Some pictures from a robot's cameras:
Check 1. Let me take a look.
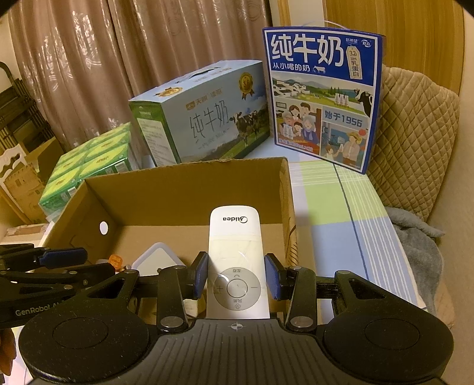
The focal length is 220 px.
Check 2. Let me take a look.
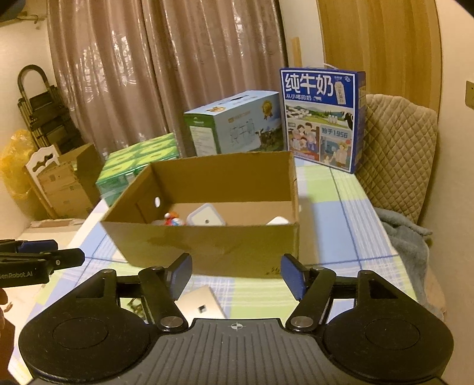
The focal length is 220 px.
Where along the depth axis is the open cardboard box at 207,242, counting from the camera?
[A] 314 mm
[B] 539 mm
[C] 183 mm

[A]

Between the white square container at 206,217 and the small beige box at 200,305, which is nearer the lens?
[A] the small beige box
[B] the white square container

[A]

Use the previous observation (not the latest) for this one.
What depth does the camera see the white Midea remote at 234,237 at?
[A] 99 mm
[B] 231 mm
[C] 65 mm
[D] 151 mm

[D]

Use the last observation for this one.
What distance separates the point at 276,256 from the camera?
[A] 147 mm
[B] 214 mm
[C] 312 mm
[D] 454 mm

[C]

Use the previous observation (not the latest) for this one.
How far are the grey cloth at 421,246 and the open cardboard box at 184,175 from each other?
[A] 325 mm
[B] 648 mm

[B]

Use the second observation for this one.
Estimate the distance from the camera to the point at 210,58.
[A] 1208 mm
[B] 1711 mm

[A]

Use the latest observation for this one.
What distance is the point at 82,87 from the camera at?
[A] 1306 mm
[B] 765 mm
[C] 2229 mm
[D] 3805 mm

[A]

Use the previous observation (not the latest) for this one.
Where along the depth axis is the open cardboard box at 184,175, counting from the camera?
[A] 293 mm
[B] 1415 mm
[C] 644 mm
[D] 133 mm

[A]

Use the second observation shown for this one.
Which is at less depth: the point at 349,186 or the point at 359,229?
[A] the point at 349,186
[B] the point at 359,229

[B]

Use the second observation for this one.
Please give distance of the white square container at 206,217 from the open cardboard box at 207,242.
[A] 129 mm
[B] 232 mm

[A]

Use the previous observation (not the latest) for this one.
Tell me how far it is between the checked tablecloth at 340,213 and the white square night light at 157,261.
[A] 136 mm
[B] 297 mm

[B]

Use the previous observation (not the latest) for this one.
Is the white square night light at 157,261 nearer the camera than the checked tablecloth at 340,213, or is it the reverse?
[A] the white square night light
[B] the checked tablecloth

[A]

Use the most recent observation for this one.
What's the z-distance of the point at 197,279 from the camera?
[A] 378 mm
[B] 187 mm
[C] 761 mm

[A]

